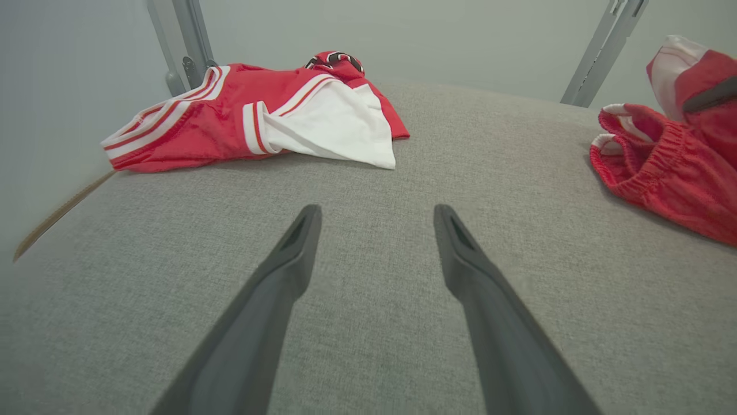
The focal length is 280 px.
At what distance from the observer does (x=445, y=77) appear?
728mm

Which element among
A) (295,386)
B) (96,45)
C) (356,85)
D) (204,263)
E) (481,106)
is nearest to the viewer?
(295,386)

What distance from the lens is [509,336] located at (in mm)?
60

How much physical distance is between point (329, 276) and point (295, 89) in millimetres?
204

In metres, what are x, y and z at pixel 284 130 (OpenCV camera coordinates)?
(-0.071, -0.058, 0.241)

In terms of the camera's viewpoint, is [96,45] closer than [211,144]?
No

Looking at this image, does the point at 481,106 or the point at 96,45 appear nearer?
the point at 481,106

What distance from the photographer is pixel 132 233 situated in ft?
0.655

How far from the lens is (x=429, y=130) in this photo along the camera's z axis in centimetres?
30.7

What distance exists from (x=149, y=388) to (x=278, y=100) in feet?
0.802

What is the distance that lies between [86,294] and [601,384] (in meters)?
0.313

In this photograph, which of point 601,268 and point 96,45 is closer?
point 601,268

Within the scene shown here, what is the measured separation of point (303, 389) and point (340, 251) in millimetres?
82

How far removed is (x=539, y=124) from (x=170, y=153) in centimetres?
39.6

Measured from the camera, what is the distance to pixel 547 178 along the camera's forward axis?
25.6 centimetres

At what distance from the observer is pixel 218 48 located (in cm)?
78.2

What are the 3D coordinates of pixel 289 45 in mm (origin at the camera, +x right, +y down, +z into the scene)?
(-209, -409, 743)

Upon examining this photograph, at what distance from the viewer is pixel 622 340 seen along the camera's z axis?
0.163 meters

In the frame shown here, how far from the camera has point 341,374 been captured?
0.494ft

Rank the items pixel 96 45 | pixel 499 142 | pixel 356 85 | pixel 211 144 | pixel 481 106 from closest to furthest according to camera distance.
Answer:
pixel 211 144 → pixel 499 142 → pixel 356 85 → pixel 481 106 → pixel 96 45

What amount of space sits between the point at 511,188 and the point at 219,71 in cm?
32.7

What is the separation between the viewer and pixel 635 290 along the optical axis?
0.599ft

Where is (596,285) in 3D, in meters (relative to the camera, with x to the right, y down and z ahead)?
(0.154, 0.059, 0.185)
